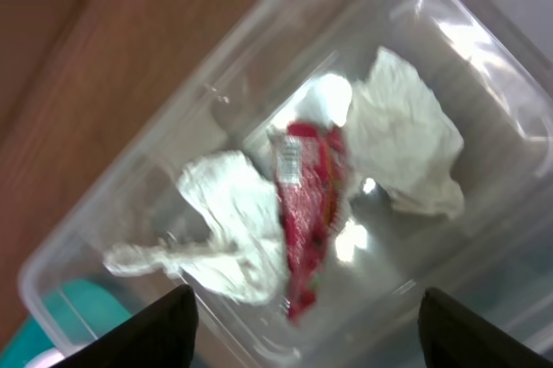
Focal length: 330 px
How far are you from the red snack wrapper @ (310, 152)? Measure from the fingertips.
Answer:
~14.1 cm
